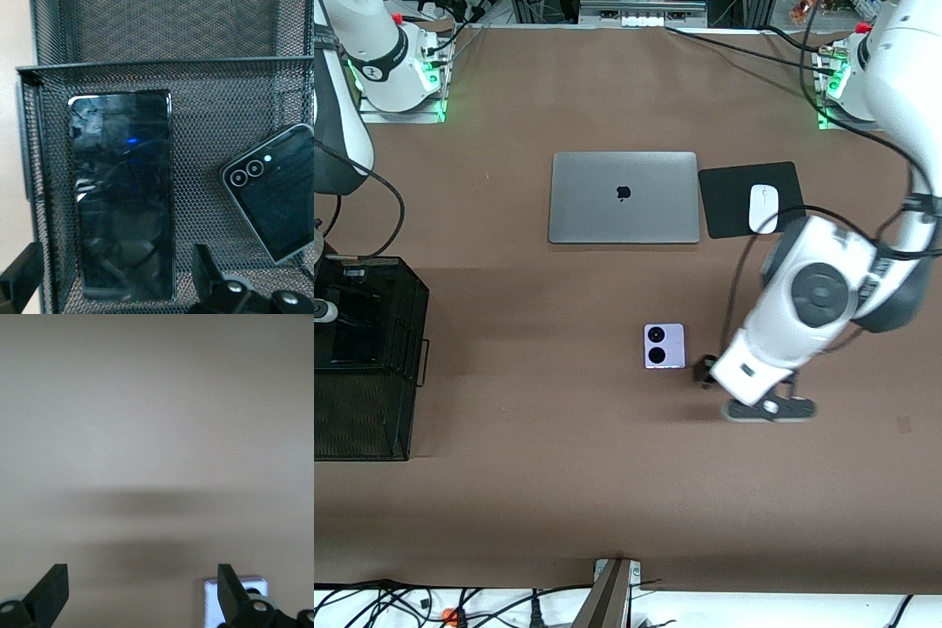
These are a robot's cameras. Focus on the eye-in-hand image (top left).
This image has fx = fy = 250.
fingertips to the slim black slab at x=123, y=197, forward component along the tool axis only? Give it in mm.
29

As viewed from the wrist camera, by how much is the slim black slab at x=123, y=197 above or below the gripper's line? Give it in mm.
up 27

